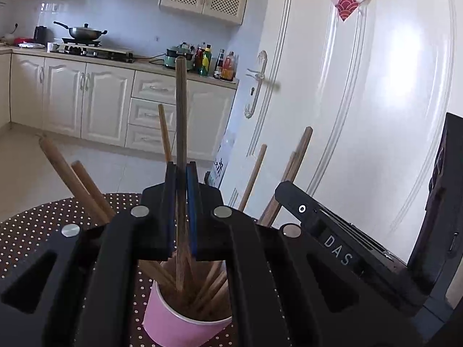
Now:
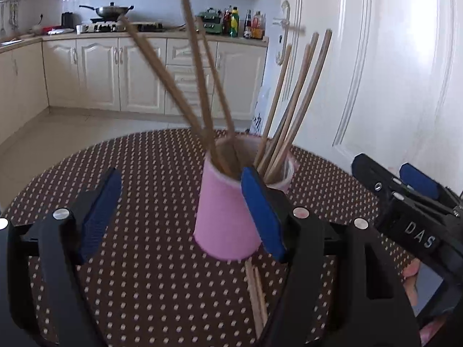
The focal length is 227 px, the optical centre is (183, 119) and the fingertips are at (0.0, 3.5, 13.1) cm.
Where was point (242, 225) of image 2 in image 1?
[190, 337]
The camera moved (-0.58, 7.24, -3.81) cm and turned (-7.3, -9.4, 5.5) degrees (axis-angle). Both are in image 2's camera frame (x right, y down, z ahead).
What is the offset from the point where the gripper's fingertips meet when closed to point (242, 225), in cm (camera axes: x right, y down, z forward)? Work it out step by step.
Match in image 1: (190, 337)
Lens distortion: too large to triangulate
Depth ≈ 18.2 cm
Right of the camera ≈ 5.3 cm
Down from the camera ≈ 9.5 cm
From the fingertips = (right, down, depth) - fingertips = (5.3, 9.5, 18.2) - (0.0, 3.5, 13.1) = (5.3, 6.0, 5.1) cm
Between the fingers? no
